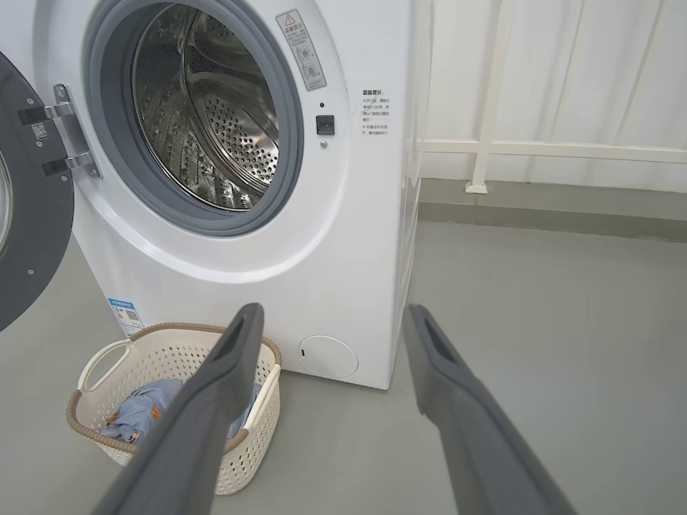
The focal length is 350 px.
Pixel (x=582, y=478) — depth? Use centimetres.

About 48.8 cm

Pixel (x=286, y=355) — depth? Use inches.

About 24.1 in

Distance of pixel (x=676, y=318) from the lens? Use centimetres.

About 75.2 cm

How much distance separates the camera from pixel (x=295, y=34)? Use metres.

About 0.359 m

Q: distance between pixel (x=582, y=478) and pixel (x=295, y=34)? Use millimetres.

About 664 mm

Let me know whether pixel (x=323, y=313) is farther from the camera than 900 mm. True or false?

False

